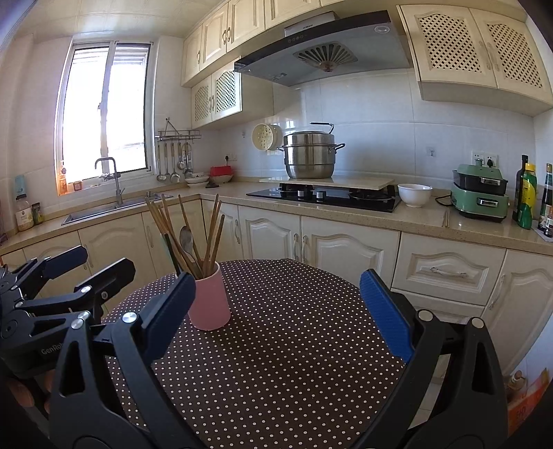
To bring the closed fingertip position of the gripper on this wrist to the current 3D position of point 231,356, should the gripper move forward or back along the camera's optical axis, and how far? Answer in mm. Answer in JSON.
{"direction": "forward", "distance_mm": 142}

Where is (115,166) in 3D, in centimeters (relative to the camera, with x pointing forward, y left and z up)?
(119.6, 118.9, 33.6)

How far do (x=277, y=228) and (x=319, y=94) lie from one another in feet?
3.032

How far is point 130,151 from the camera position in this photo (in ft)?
4.782

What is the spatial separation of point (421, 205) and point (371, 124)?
59.8 cm

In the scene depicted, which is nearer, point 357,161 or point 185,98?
point 357,161

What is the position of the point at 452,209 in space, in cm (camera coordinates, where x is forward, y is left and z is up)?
(66.4, -72.5, 1.6)

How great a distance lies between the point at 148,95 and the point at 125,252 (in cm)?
137.2

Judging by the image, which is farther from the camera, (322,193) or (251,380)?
(322,193)

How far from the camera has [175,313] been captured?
84 millimetres

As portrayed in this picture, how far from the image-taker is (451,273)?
0.486 metres

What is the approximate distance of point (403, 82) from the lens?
0.848 metres

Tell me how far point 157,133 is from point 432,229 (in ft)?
6.406

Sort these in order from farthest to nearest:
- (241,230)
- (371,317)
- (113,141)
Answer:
(113,141) → (241,230) → (371,317)

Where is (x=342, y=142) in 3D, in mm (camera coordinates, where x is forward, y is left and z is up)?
(1209, -393, 430)

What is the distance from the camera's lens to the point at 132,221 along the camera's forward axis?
102.1 cm

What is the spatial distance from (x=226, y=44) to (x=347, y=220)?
1.363 metres

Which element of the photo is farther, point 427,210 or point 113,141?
point 113,141

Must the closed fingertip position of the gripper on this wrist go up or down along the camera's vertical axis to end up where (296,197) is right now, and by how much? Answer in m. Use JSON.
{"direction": "up", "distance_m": 0.110}

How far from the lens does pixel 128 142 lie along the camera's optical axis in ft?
4.649

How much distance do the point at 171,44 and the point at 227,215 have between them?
1.782 metres

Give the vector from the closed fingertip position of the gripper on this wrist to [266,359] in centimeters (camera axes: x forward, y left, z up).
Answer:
(14.0, 1.9, -18.6)

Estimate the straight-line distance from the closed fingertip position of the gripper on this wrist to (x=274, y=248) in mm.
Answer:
872

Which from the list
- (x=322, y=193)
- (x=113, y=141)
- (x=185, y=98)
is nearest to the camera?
(x=322, y=193)

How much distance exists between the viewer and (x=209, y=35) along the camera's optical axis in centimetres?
117.6

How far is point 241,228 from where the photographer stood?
1.136 metres

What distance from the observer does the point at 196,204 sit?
134.9 centimetres
